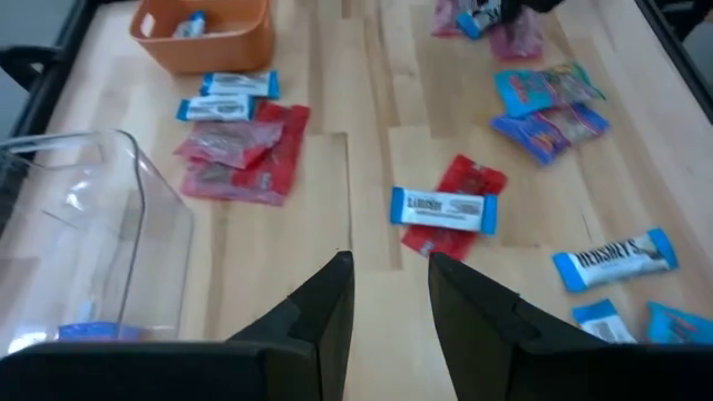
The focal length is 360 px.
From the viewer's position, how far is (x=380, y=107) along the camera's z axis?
399 millimetres

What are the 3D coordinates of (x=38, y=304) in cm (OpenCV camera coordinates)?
(-29.7, 9.3, 33.0)

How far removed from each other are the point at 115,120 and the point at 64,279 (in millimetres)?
190

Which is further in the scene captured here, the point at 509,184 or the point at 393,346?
the point at 509,184

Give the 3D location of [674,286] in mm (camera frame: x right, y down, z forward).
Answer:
(256, 67, 290)

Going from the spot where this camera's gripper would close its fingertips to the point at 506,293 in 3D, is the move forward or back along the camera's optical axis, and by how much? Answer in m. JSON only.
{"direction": "back", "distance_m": 0.033}

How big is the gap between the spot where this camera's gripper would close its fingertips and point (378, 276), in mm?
211

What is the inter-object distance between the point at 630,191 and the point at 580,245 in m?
0.076

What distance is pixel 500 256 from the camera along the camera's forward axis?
314 mm

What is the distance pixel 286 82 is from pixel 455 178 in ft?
0.750

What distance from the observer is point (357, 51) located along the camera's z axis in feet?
1.445

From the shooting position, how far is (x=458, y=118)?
1.255 feet

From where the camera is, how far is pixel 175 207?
36.3 centimetres

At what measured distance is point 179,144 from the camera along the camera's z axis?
0.400 meters

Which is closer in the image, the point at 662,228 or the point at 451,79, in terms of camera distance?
the point at 662,228

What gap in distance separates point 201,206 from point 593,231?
1.210 ft

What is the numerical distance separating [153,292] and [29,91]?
33.1cm

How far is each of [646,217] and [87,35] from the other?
706 millimetres

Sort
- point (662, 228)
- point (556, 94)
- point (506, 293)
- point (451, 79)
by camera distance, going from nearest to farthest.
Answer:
point (506, 293) → point (662, 228) → point (556, 94) → point (451, 79)

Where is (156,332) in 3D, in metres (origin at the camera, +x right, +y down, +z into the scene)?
(-0.176, 0.111, 0.309)

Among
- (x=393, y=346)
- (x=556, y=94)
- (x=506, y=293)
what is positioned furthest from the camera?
(x=556, y=94)

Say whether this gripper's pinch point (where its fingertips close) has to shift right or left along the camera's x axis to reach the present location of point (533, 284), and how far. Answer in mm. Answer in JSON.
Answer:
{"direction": "right", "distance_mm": 135}

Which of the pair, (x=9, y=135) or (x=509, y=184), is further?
(x=9, y=135)

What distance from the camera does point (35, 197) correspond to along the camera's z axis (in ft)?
1.259

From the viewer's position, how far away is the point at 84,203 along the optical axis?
37.6 cm

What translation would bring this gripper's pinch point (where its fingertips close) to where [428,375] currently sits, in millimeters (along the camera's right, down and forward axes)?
(43, 114, 168)

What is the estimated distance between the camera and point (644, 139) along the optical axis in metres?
0.352
